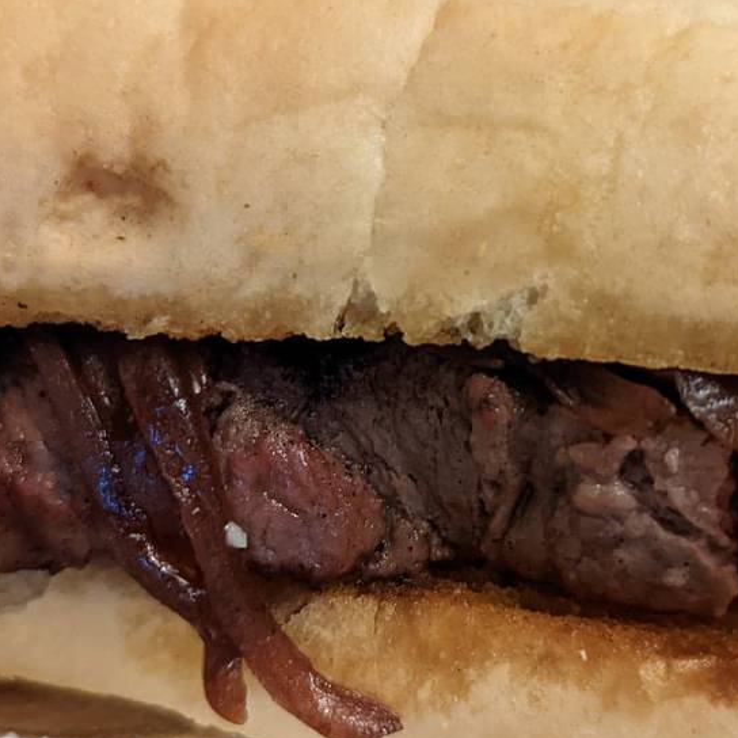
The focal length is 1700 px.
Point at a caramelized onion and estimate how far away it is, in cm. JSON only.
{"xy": [216, 560], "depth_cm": 13.9}
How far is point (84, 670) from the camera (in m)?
0.145
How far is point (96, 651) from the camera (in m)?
0.145
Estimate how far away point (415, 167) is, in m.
0.129
